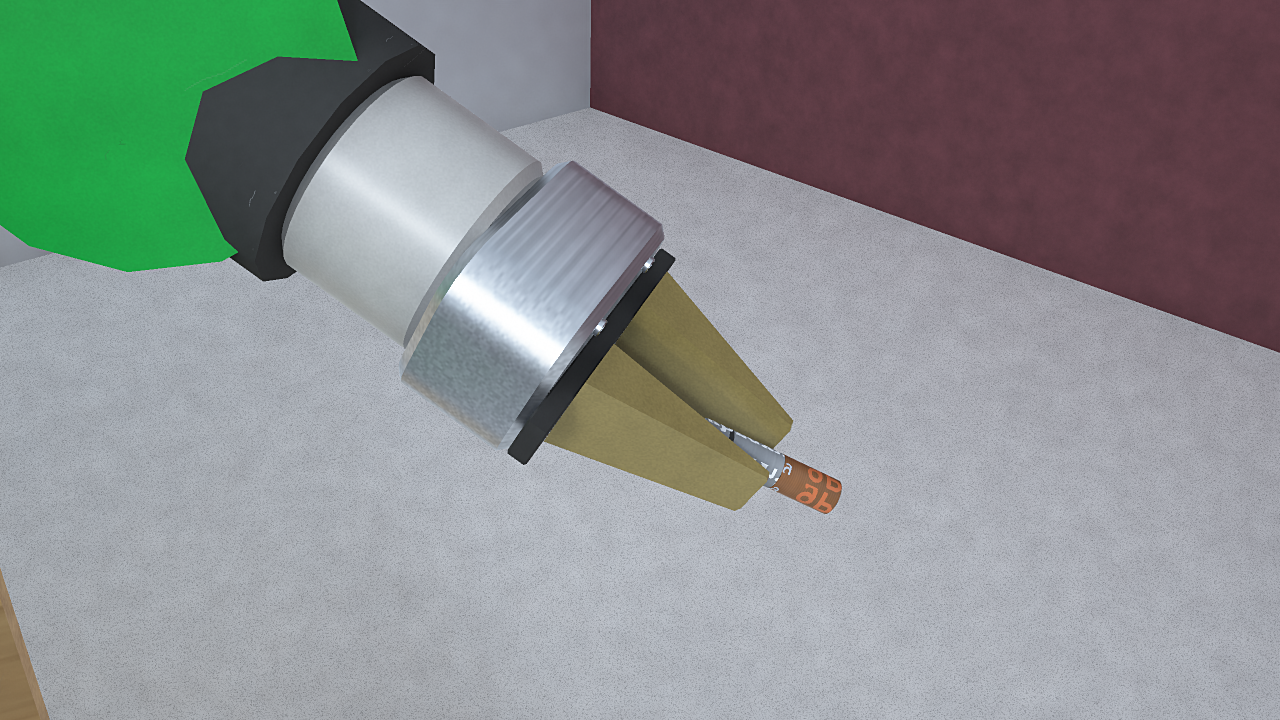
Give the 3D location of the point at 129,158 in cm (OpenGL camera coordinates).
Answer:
(-12.5, 4.9, -27.8)

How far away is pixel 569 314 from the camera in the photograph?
11.00 inches

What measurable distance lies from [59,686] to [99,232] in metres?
1.24

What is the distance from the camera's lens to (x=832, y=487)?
318mm

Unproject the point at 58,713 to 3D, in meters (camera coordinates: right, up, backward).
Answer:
(-0.659, -0.400, -1.285)

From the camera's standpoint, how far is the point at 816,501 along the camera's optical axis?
12.49 inches

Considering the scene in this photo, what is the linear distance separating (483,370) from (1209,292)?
2195mm

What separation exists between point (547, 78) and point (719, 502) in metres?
2.90

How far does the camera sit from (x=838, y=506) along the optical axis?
5.454 ft

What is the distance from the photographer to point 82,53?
263mm

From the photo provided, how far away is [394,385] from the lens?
1912 mm

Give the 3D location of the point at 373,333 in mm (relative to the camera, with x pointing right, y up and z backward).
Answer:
(-485, 48, -2064)

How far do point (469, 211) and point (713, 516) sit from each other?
1.38 metres

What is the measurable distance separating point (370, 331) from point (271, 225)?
1.82 metres

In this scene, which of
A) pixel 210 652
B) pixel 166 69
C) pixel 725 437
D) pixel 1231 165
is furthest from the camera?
pixel 1231 165

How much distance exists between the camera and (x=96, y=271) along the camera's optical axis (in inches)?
88.32

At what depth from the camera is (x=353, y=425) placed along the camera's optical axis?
180.4cm

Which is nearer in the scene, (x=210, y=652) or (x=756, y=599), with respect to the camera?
(x=210, y=652)

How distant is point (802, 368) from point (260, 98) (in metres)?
1.77

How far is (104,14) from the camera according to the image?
0.26 m

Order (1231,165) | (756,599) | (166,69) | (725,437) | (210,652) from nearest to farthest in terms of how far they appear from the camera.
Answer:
(166,69) < (725,437) < (210,652) < (756,599) < (1231,165)

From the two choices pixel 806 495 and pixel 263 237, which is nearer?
pixel 263 237
